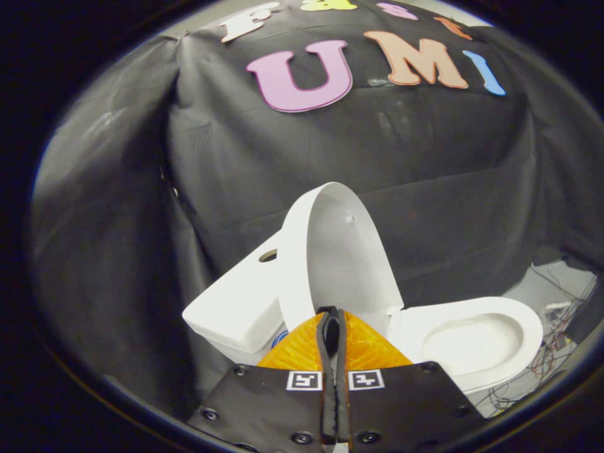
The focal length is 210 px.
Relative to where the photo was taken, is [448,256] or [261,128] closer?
[261,128]

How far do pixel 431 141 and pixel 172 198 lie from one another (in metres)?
0.802

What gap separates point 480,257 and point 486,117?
2.143ft

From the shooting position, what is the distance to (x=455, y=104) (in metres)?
0.409

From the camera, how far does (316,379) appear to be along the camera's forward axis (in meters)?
0.059

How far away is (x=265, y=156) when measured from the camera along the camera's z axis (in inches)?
21.30

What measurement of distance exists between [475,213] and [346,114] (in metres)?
0.592

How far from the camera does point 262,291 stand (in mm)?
216

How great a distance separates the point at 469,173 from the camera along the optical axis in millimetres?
510

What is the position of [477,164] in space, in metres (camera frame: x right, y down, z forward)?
(0.593, -0.265, 0.493)

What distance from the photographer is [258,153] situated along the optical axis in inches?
21.19

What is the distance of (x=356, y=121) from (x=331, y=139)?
9.4 centimetres

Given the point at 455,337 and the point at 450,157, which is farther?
the point at 450,157

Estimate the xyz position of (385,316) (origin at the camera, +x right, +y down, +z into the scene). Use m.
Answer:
(0.190, 0.245, 0.416)

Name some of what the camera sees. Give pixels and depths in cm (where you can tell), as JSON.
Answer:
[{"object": "cistern", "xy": [238, 301], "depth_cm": 20.5}, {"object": "open bowl", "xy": [470, 343], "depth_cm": 30.6}, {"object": "seat", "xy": [496, 314], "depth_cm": 27.9}, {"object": "toilet lid", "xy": [341, 258]}]

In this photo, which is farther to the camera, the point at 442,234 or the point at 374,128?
the point at 442,234

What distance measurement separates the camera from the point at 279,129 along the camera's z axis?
51.5 centimetres

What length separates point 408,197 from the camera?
55.9 cm
